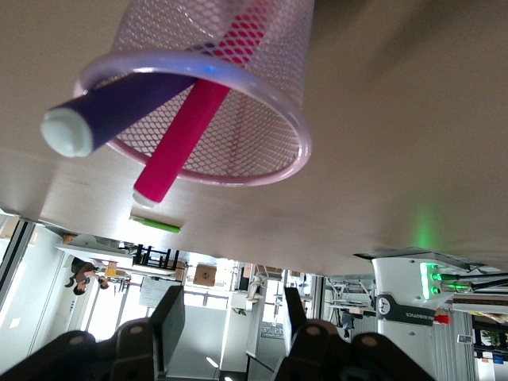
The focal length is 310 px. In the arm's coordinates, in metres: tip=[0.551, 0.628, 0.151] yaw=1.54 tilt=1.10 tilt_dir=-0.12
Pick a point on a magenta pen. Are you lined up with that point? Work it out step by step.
Magenta pen: at (194, 119)
Spot straight below the gripper: (271, 76)
Offset right in the picture: about -0.024 m
Offset up in the picture: about 0.066 m (measured parallel to the ground, though from here the point appears below the landing spot)
Picture right, in the arm's axes = (cos(yaw), sin(yaw)) = (cos(1.54), sin(1.54)) = (0.031, 1.000)
Picture up, in the arm's axes = (-sin(yaw), cos(yaw)) = (-1.000, 0.031)
Move = offset right * picture right + offset up * picture up = -0.024 * (0.031, 1.000) + 0.066 * (-1.000, 0.031) = (-0.067, -0.022) m
New position = tip + move = (0.551, 0.628) + (-0.067, -0.022) = (0.484, 0.606) m
Length of the move = sqrt((-0.067)^2 + (-0.022)^2) = 0.071 m
Lined up (within 0.02 m)? 0.071 >= 0.02, so no
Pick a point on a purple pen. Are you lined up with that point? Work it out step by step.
Purple pen: at (118, 108)
Spot straight below the gripper: (271, 76)
Offset right in the picture: about -0.039 m
Offset up in the picture: about 0.096 m (measured parallel to the ground, though from here the point appears below the landing spot)
Picture right, in the arm's axes = (cos(yaw), sin(yaw)) = (cos(1.54), sin(1.54)) = (0.031, 1.000)
Picture up, in the arm's axes = (-sin(yaw), cos(yaw)) = (-1.000, 0.031)
Move = offset right * picture right + offset up * picture up = -0.039 * (0.031, 1.000) + 0.096 * (-1.000, 0.031) = (-0.097, -0.036) m
New position = tip + move = (0.551, 0.628) + (-0.097, -0.036) = (0.454, 0.592) m
Length of the move = sqrt((-0.097)^2 + (-0.036)^2) = 0.103 m
Lined up (within 0.02 m)? 0.103 >= 0.02, so no
